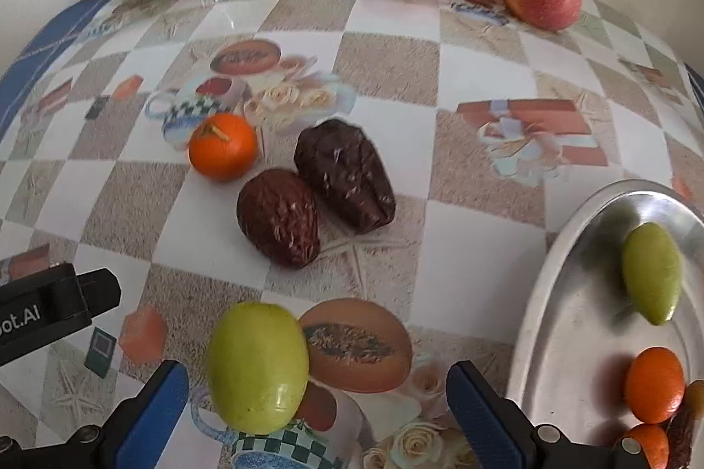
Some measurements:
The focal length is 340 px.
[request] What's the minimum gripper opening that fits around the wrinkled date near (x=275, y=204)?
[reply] About 0.043 metres
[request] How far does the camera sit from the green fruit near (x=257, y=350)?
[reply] About 0.113 metres
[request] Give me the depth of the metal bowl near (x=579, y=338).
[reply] About 0.125 metres
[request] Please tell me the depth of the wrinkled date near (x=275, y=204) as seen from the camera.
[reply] About 0.134 metres
